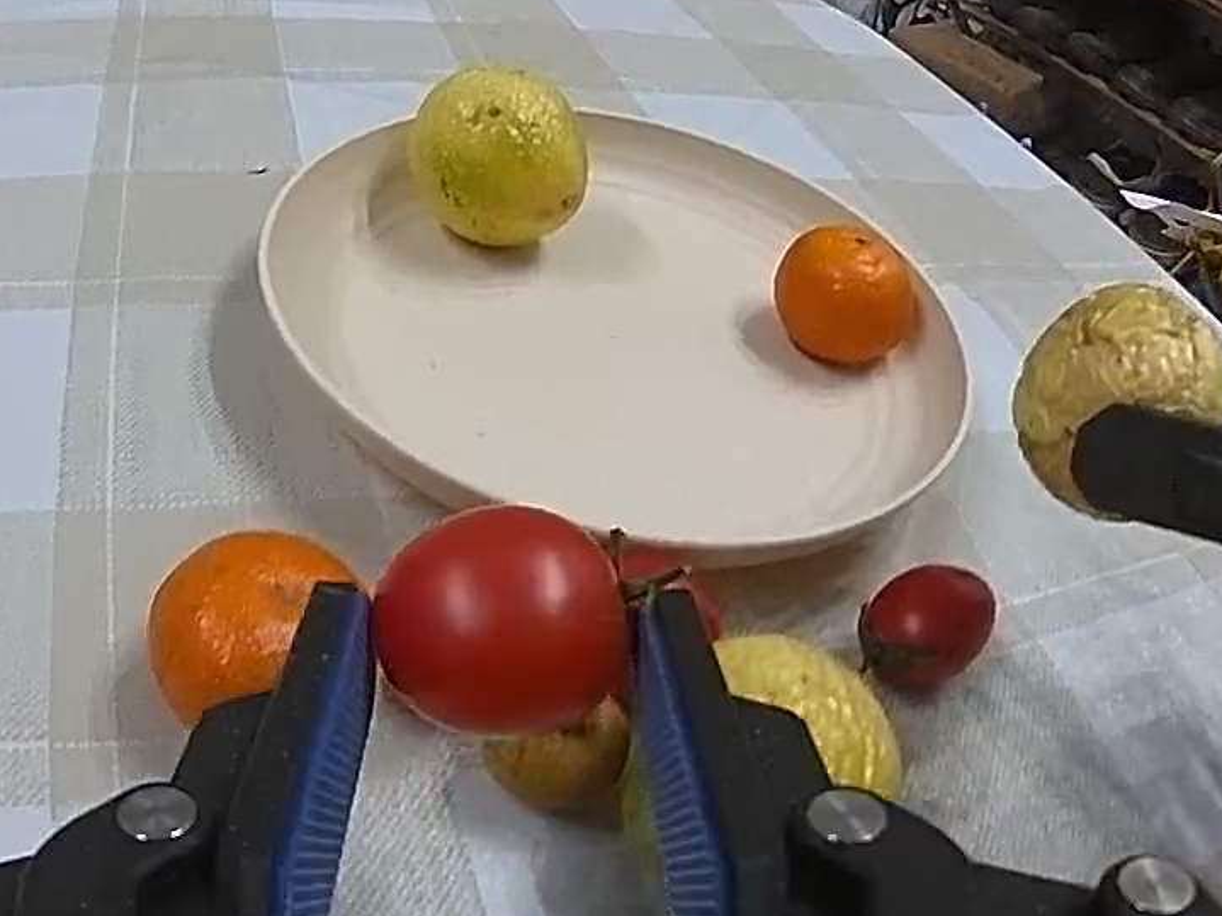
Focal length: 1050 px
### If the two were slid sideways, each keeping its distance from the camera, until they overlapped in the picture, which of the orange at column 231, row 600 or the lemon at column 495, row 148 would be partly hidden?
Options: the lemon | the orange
the lemon

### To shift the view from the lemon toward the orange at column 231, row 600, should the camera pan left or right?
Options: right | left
left

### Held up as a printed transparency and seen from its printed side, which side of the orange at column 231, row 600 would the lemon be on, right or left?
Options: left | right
right

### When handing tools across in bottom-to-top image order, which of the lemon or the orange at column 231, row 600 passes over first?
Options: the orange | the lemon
the orange

